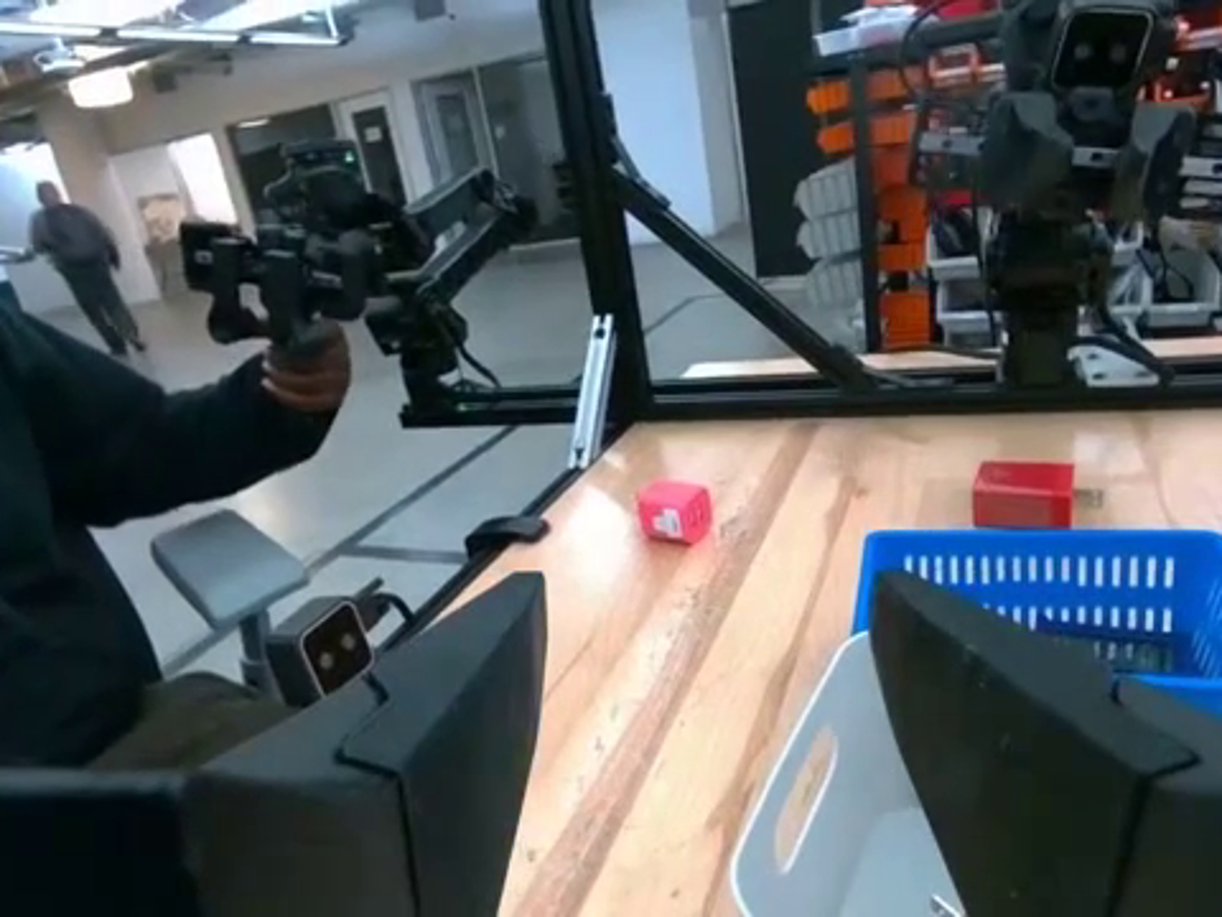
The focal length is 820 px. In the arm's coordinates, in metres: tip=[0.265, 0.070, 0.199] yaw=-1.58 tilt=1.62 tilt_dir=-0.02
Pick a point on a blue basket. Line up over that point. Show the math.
Blue basket: pixel (1146, 594)
Where the gripper would land: below the picture
Offset right in the picture ≈ 0.202 m
Offset up in the picture ≈ 0.230 m
Picture right, in the arm's axes = (cos(yaw), sin(yaw)) = (cos(-1.58), sin(-1.58)) = (-0.009, -1.000)
Picture up, in the arm's axes = (-sin(yaw), cos(yaw)) = (1.000, -0.009)
Move = offset right · picture right + offset up · picture up = 0.202 · (-0.009, -1.000) + 0.230 · (1.000, -0.009) = (0.228, -0.204) m
Goal = tip + move = (0.265, 0.070) + (0.228, -0.204) = (0.493, -0.134) m
Distance to move = √(0.228² + (-0.204)²) = 0.306 m
Lined up before moving (within 0.02 m)? 0.306 ≥ 0.02, so no
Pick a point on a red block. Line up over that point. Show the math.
Red block: pixel (670, 505)
Where the gripper would land: below the picture
Offset right in the picture ≈ -0.003 m
Offset up in the picture ≈ 0.404 m
Picture right, in the arm's axes = (cos(yaw), sin(yaw)) = (cos(-1.58), sin(-1.58)) = (-0.009, -1.000)
Picture up, in the arm's axes = (-sin(yaw), cos(yaw)) = (1.000, -0.009)
Move = offset right · picture right + offset up · picture up = -0.003 · (-0.009, -1.000) + 0.404 · (1.000, -0.009) = (0.404, -0.001) m
Goal = tip + move = (0.265, 0.070) + (0.404, -0.001) = (0.669, 0.069) m
Distance to move = √(0.404² + (-0.001)²) = 0.404 m
Lined up before moving (within 0.02 m)? 0.404 ≥ 0.02, so no
